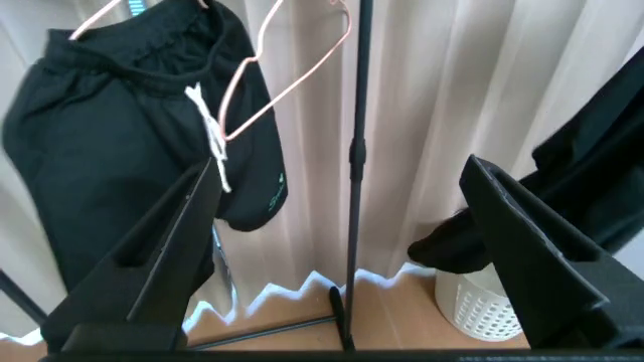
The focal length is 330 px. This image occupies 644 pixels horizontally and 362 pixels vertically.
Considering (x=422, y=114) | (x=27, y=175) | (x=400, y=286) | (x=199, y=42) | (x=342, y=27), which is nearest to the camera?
(x=27, y=175)

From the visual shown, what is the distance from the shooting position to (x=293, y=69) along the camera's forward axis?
30.96 inches

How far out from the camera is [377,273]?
4.402ft

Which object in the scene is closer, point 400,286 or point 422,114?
point 422,114

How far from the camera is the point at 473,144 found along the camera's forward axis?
97.1cm

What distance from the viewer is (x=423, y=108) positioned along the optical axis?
847 mm

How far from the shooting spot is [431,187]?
1104 millimetres

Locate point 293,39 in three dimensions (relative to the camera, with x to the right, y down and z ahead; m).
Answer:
(-0.057, -0.313, 0.737)

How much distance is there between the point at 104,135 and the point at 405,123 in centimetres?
70.4

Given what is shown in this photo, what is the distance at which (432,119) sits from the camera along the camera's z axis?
86.2cm

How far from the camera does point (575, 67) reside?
2.856ft

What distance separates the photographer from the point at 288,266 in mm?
1199

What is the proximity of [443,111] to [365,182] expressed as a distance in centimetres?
32.4

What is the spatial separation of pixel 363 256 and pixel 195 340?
0.70 m

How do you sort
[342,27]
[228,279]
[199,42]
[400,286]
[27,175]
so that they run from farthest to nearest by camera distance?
[400,286] → [228,279] → [342,27] → [199,42] → [27,175]

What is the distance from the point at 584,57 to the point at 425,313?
96.3cm

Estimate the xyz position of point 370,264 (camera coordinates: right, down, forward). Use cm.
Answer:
(20.9, 34.3, 133.1)

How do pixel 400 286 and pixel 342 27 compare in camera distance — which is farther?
pixel 400 286

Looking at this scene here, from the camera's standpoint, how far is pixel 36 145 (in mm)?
341

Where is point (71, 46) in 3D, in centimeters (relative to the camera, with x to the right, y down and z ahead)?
(-25.4, -13.7, 33.8)

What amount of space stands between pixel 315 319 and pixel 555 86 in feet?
3.54

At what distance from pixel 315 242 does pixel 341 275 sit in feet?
0.55

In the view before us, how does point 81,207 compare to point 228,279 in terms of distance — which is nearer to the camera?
point 81,207
